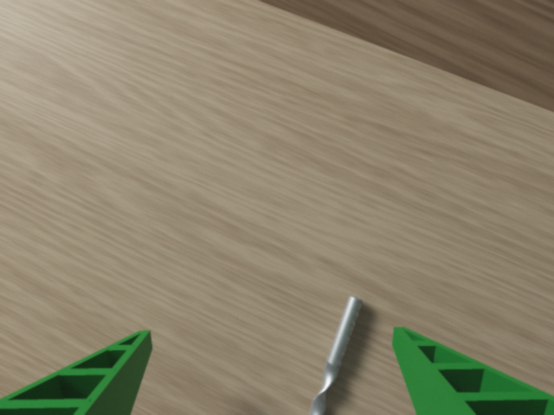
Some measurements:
point x=42, y=6 z distance from camera	0.17 m
nearest pick (point x=196, y=386, point x=27, y=5)	point x=196, y=386
point x=62, y=317 camera range	0.15 m
depth to point x=335, y=363	0.14 m
point x=344, y=36 to point x=367, y=198 straight line	0.07 m
point x=367, y=198 depth (from camera)	0.15 m
point x=344, y=36 range from camera	0.16 m
